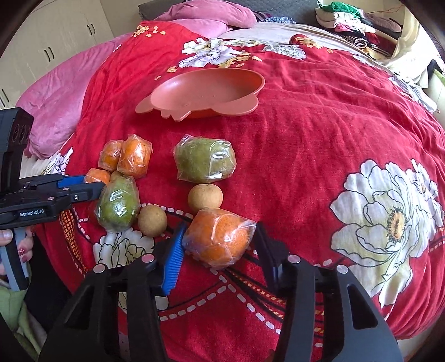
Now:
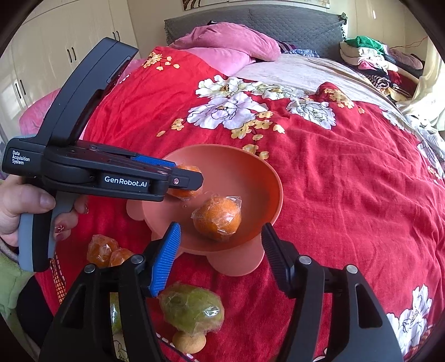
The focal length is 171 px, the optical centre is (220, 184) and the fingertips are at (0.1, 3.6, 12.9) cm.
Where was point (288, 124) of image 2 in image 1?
[263, 56]
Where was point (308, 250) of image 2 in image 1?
[293, 107]
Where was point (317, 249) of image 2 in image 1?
[301, 107]
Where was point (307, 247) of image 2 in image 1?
[292, 106]
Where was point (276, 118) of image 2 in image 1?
[253, 54]
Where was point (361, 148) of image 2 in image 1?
[327, 66]
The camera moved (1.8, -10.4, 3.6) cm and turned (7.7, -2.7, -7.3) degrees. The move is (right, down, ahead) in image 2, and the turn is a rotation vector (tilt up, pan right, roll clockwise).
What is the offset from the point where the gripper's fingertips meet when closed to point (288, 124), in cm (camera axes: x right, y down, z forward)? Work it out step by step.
In image 1: (263, 56)
Lens distortion: too large to triangulate
Depth ≈ 24.9 cm
Right of the camera ≈ 11.0 cm
Down from the camera ≈ -9.7 cm
From the fingertips = (right, down, depth) - fingertips = (11.0, -9.7, 24.9) - (0.1, 3.6, 12.9) = (10.9, -13.3, 12.0) cm
Is that point where the fingertips would close? no
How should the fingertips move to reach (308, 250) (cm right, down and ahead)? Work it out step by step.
In image 1: (293, 107)
Lens distortion: too large to triangulate
Depth ≈ 12.3 cm
Right of the camera ≈ 7.4 cm
Down from the camera ≈ 5.6 cm
From the fingertips = (right, down, depth) - fingertips = (7.4, 5.6, 12.3) - (0.1, 3.6, 12.9) = (7.3, 2.0, -0.6) cm
Is that point where the fingertips would close? no
